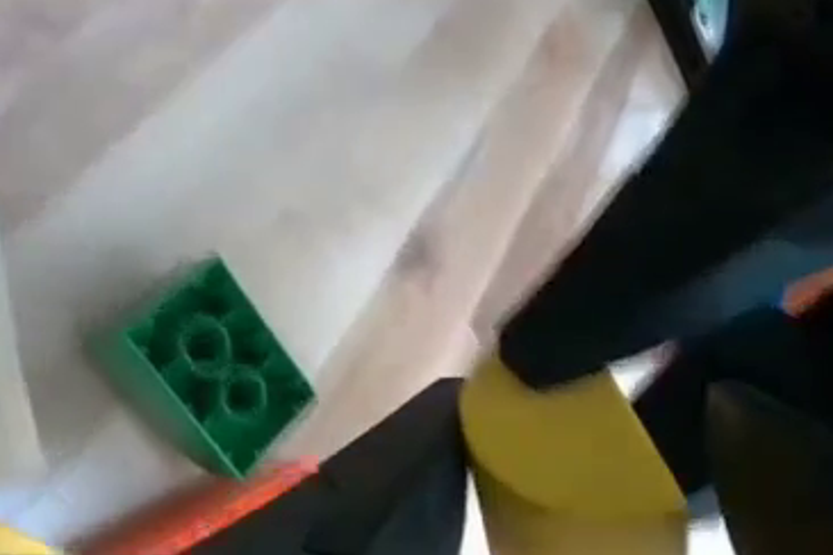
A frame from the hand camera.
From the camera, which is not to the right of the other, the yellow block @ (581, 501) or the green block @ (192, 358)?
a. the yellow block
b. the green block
b. the green block
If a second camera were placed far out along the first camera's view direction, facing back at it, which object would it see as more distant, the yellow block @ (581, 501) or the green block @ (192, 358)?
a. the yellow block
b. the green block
a. the yellow block
